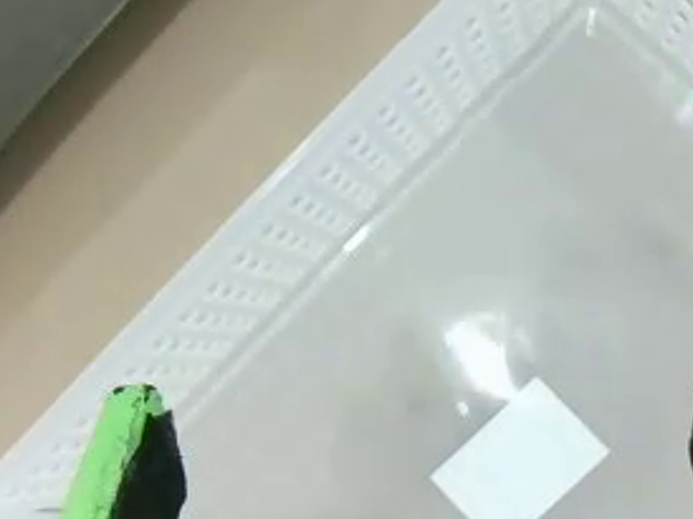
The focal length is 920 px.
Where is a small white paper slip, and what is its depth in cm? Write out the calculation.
Position in the image: (529, 456)
Edge pixels: (465, 517), (573, 413)
Apparent size = √((573 − 465)² + (517 − 413)²) = 150 px
Actual size ≈ 5.2 cm
Distance = focal length × actual size ÷ apparent size = 920 × 5.2 ÷ 150 = 31.9 cm
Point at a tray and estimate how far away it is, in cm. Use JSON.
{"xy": [625, 160], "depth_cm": 30.8}
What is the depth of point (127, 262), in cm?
33.3
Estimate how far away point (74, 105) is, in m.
0.34
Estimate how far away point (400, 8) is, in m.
0.33
